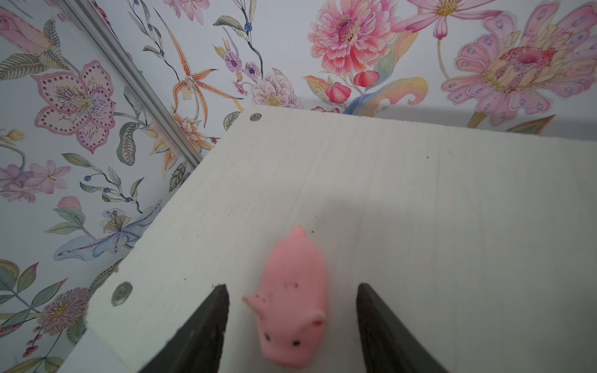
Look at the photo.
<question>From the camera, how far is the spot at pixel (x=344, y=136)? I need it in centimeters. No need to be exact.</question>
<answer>17 cm</answer>
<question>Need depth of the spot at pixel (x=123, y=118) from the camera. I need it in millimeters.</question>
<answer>517 mm</answer>
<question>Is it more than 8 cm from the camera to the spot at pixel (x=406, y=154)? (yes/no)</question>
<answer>yes</answer>
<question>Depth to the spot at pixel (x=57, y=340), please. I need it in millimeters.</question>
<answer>469 mm</answer>
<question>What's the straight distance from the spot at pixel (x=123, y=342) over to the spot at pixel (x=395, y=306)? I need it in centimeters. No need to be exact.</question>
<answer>14 cm</answer>
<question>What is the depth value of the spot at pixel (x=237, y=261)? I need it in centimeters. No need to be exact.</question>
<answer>12 cm</answer>
